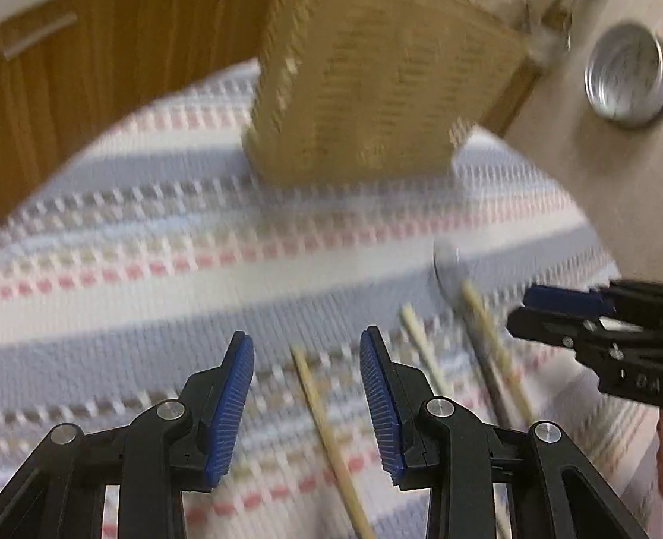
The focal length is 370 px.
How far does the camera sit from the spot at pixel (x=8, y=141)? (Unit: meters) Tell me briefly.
In this image, the depth of the spot at pixel (x=8, y=141) is roughly 0.295 m.
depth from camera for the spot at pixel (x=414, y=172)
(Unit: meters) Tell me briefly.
Looking through the camera, the spot at pixel (x=414, y=172) is about 0.296 m away.
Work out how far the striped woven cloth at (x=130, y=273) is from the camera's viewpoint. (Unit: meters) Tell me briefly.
The striped woven cloth at (x=130, y=273) lies at roughly 0.172 m from the camera.
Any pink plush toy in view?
nope
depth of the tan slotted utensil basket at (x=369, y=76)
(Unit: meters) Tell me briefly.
From the lens, the tan slotted utensil basket at (x=369, y=76) is about 0.186 m away.
